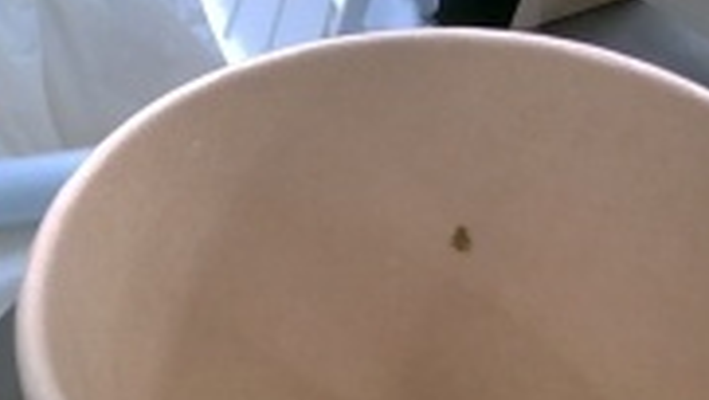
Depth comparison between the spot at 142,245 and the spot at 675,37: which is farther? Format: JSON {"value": "spot at 675,37"}
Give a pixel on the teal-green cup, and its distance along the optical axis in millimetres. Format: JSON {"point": null, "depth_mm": null}
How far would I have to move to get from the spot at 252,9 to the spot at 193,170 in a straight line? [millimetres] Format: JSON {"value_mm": 181}
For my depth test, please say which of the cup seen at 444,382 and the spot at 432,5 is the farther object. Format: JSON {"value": "spot at 432,5"}
